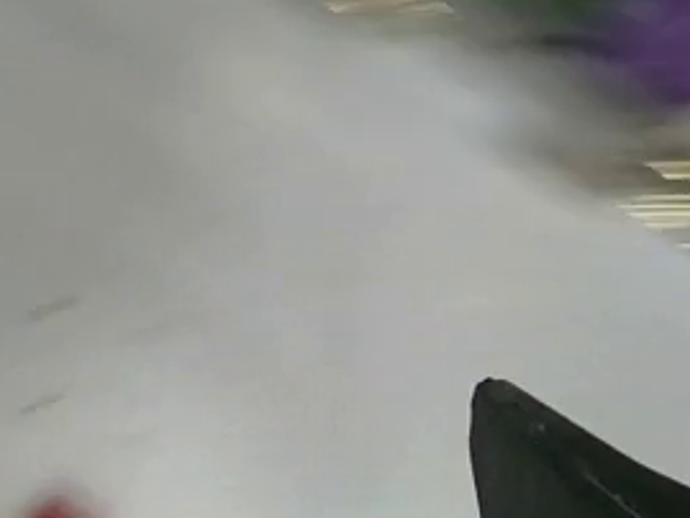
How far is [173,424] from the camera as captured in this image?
0.269 meters

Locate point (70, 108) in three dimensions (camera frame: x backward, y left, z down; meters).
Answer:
(-0.246, 0.068, -0.037)

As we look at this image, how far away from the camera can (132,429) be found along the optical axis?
0.269 meters

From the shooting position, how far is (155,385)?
0.266 m

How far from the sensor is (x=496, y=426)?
0.139 meters

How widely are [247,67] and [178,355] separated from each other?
0.077 metres

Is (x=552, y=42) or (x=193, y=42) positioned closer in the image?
(x=552, y=42)

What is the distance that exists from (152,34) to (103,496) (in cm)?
12.5

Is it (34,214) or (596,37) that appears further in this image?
(34,214)

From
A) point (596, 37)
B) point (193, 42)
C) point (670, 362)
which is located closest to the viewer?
point (596, 37)

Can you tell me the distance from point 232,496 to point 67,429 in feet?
0.159

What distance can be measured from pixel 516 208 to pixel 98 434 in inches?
4.92

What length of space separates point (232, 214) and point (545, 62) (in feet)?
0.275

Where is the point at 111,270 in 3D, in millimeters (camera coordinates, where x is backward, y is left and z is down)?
(-257, 60, 3)

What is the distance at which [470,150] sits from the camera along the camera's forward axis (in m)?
0.255

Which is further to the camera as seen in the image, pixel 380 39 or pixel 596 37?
pixel 380 39

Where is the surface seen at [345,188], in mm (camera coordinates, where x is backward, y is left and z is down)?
(-255, 0, -18)

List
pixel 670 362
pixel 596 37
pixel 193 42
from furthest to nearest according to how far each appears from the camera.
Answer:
1. pixel 670 362
2. pixel 193 42
3. pixel 596 37

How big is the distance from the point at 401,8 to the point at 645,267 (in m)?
0.091

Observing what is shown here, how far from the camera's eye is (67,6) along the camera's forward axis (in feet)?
0.787

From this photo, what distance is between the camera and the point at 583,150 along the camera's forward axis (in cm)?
25.6

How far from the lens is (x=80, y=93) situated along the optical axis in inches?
9.66

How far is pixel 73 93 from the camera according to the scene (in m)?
0.245
